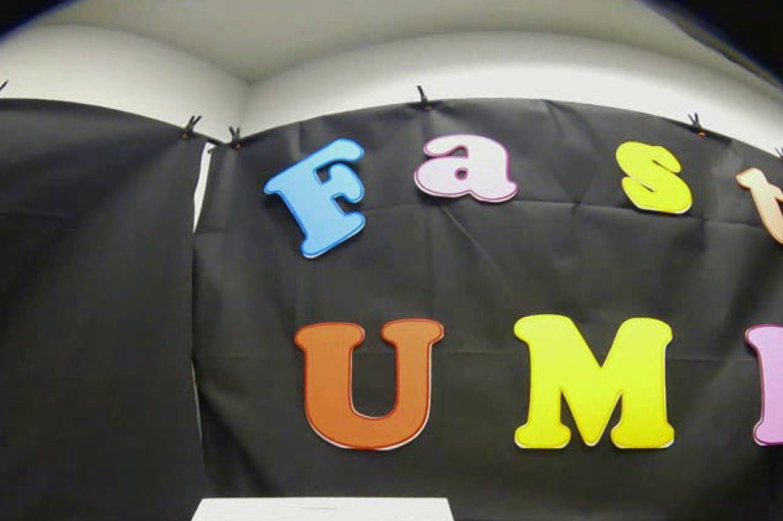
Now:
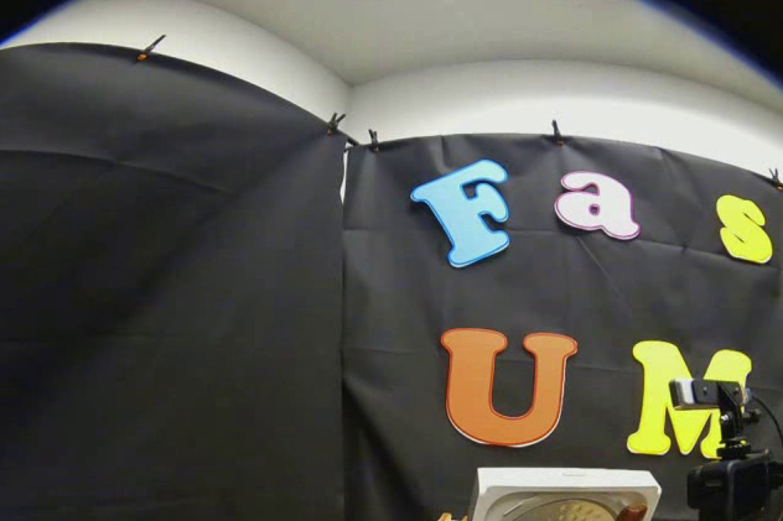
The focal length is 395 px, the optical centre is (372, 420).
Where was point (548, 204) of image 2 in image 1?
[409, 176]
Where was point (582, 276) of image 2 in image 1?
[449, 250]
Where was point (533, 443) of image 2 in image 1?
[401, 445]
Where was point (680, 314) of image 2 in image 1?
[575, 281]
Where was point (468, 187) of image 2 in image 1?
[322, 170]
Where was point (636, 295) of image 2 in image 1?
[515, 264]
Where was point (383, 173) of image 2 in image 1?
[242, 170]
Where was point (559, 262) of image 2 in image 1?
[421, 238]
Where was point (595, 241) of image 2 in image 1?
[463, 209]
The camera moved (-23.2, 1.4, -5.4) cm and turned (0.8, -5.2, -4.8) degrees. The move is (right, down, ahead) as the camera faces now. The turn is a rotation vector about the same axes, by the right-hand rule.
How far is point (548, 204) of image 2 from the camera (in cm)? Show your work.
Same point in image 1: (409, 176)
Lens distortion: too large to triangulate
Depth by eye ≈ 74.9 cm
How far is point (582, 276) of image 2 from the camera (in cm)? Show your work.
Same point in image 1: (449, 250)
Lens distortion: too large to triangulate
Depth by eye ≈ 75.2 cm
